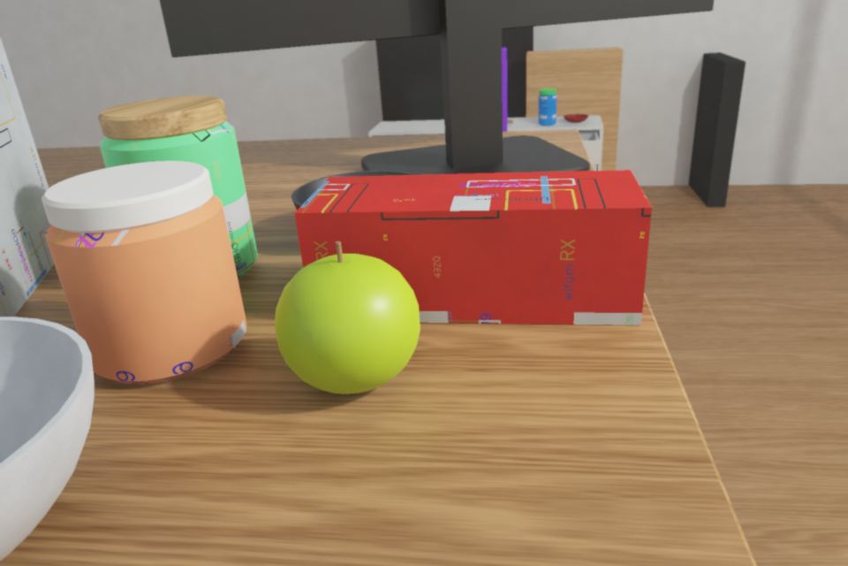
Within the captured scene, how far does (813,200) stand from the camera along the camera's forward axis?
2754 millimetres

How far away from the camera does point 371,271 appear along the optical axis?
30.3cm

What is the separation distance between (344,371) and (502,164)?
1.395ft

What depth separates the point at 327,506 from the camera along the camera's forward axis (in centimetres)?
25.4

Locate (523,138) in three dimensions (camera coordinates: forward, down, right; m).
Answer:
(0.771, -0.174, 0.120)

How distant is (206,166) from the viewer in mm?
417

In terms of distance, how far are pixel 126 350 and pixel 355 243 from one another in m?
0.133

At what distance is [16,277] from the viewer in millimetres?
442

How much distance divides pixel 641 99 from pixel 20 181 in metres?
2.877

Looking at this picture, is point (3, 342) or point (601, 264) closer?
point (3, 342)

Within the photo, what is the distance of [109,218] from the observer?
30.2cm

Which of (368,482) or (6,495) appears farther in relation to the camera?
(368,482)

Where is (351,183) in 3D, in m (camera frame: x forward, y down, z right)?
(0.412, -0.064, -0.047)

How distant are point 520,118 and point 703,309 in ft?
3.167

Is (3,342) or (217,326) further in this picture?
(217,326)

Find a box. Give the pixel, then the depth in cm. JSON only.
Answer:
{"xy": [495, 242], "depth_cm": 35.7}

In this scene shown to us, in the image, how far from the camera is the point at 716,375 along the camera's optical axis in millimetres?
1625

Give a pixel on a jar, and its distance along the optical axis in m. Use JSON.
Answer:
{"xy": [146, 269], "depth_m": 0.313}

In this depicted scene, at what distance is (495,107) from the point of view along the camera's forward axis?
0.648 m
